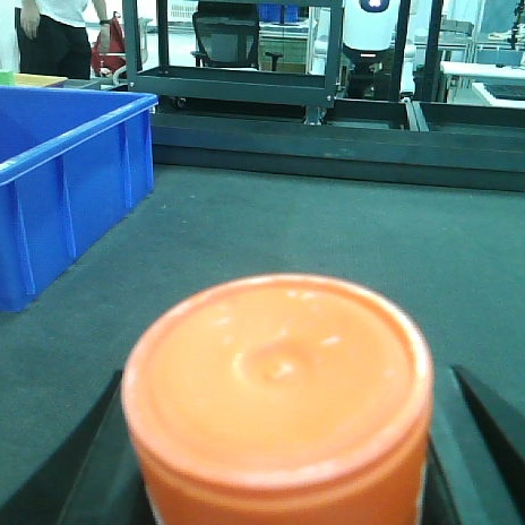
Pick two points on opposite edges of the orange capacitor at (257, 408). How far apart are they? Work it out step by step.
Actual size ≈ 4.5 cm
Edge pixels: (122, 408), (431, 408)
Size in the image = 431 - 122 = 309 px
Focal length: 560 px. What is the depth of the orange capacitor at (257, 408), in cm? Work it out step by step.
Distance from the camera = focal length · actual size / size in the image = 560 · 4.5 / 309 = 8.2 cm
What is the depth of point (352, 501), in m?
0.073
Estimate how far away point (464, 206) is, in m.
0.992
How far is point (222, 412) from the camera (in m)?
0.080
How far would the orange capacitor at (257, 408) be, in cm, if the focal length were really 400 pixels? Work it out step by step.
Distance from the camera = focal length · actual size / size in the image = 400 · 4.5 / 309 = 5.8 cm
